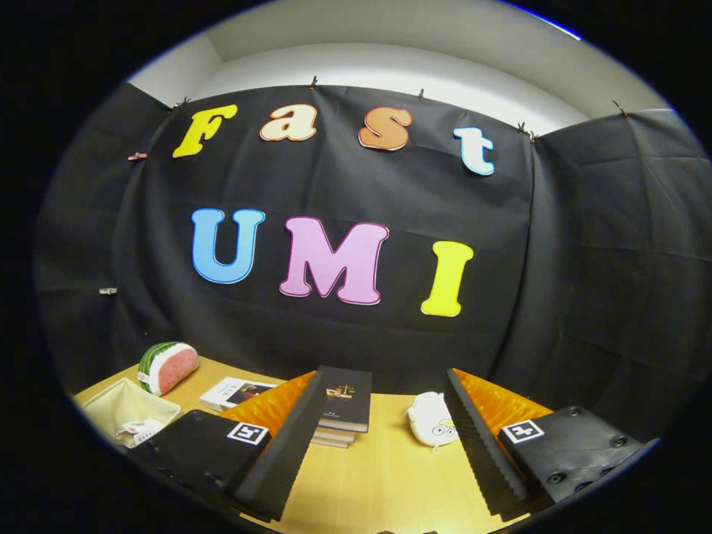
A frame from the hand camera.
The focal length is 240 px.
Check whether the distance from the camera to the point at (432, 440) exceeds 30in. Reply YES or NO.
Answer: NO
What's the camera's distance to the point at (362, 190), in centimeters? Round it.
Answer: 84cm
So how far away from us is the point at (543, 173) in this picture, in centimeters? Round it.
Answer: 84cm
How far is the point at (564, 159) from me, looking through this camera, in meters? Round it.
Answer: 0.72m
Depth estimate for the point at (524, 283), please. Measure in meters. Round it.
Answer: 0.84m
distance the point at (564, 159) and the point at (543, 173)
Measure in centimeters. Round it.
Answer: 16cm
